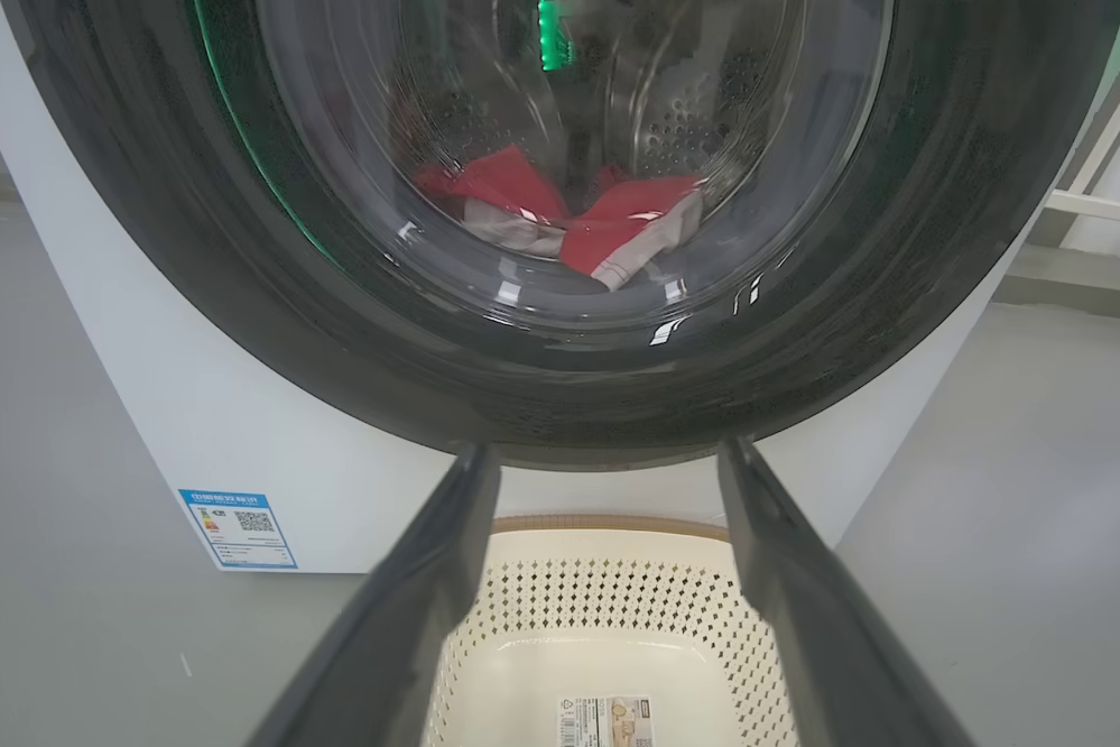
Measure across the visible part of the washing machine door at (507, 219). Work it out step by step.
True size: about 48.1 cm
Endpoints: (118, 219), (1029, 219)
Size in pixels = 1029 - 118 = 911 px
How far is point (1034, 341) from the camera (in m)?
1.106
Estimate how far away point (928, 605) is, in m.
0.594
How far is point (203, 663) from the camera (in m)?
0.462
